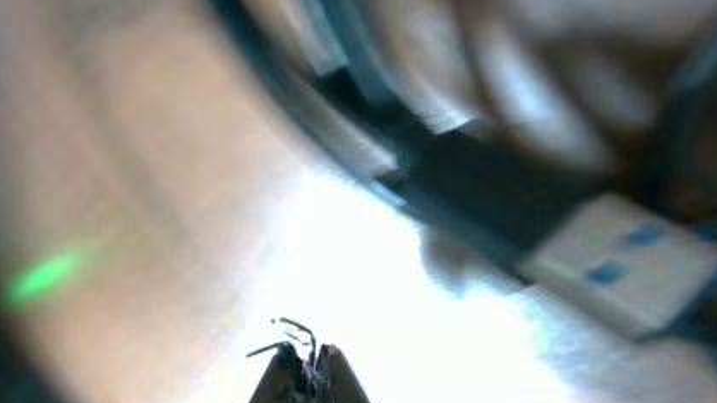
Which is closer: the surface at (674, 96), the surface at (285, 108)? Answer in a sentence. The closer one is the surface at (674, 96).
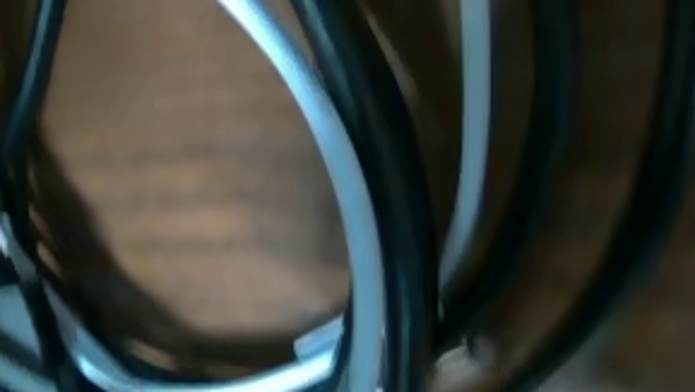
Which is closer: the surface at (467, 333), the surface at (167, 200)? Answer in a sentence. The closer one is the surface at (467, 333).
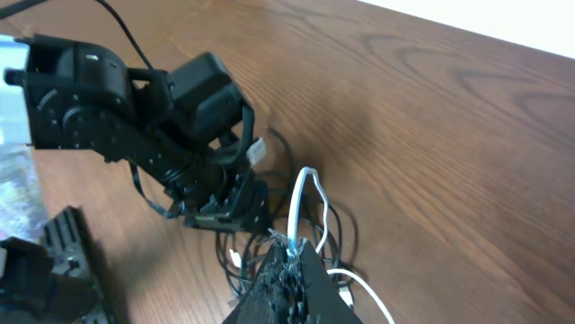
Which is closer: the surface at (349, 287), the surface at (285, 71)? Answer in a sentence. The closer one is the surface at (349, 287).
